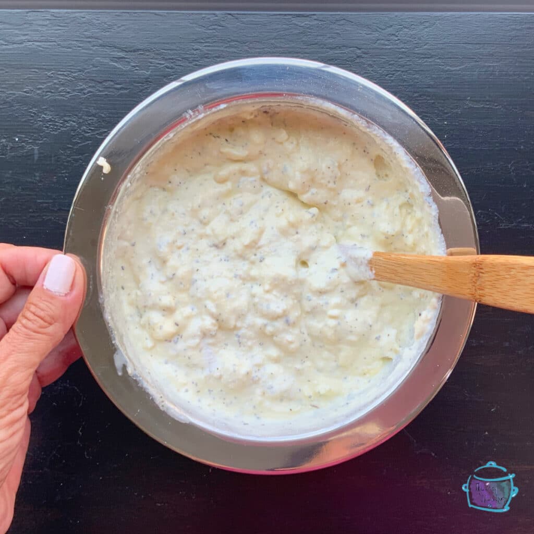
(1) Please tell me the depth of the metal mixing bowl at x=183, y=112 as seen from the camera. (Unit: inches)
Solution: About 14.6 in.
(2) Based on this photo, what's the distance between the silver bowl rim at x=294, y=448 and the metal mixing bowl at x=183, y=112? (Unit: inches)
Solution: approx 7.0 in
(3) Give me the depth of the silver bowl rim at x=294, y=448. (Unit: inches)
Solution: Its depth is about 14.9 in.
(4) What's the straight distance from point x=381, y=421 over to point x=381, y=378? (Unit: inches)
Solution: The distance is about 0.9 in.
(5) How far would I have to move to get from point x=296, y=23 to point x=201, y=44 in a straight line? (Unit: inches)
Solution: 2.1 in or so.
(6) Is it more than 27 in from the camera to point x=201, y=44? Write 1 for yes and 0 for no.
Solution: 0
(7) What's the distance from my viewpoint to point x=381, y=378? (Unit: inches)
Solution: 15.5 in.
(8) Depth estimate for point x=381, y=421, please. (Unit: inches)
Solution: Estimated at 14.9 in.
